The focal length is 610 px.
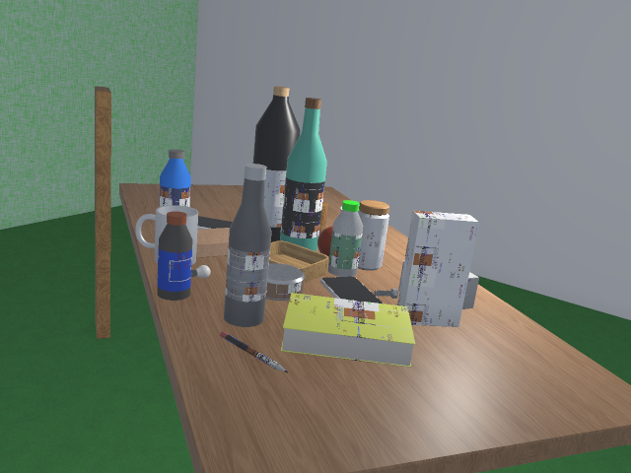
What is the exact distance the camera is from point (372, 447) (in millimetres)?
652

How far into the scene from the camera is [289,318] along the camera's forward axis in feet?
2.782

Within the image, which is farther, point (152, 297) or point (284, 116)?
point (284, 116)

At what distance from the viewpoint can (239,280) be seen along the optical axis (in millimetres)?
866

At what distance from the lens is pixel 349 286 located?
1058 millimetres

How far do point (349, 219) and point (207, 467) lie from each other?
584 millimetres

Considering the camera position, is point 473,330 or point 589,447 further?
point 473,330

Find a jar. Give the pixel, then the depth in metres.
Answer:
[373,234], 1.137 metres

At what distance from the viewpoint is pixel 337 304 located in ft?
2.985

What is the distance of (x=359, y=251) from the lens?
1.124 meters

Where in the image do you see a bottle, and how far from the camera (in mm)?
(175, 258), 927 mm

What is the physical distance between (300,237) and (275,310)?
0.842ft

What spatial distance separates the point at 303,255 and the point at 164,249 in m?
0.315

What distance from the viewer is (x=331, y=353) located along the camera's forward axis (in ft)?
2.720

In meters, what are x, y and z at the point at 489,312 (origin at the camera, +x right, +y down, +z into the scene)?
(0.293, 0.129, 1.034)

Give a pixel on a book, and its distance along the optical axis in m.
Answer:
(348,330), 0.832 m

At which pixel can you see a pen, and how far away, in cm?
(251,351), 80.8 cm

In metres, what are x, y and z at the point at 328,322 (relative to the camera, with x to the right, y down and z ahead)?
(0.018, 0.119, 0.849)

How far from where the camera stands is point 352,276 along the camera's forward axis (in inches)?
44.35

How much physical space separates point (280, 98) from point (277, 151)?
0.336ft

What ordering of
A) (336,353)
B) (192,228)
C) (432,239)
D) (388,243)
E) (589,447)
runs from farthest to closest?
(388,243), (192,228), (432,239), (336,353), (589,447)
